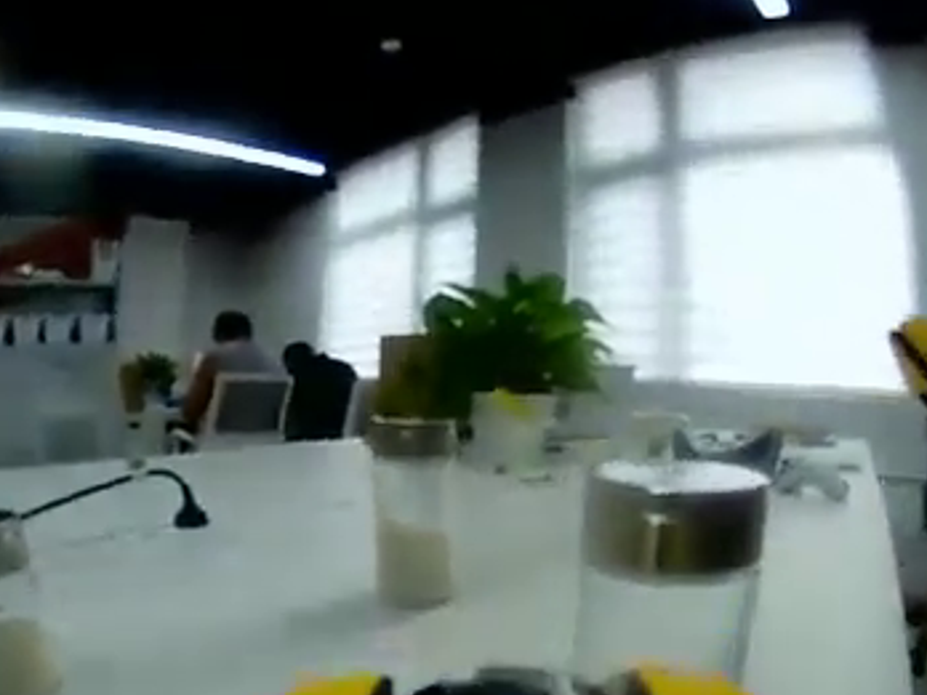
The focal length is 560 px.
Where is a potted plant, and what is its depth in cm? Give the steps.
Location: (518, 347)
Edges: (442, 290), (556, 398)
Size in pixels = √((556 - 442)² + (398 - 290)²) = 157 px
Real size ≈ 31.1 cm
Distance from the camera = focal length · real size / size in pixels = 560 · 31.1 / 157 = 110.9 cm
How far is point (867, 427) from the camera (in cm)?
198.8
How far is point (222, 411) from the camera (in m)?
2.285
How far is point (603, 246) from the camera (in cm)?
272.7
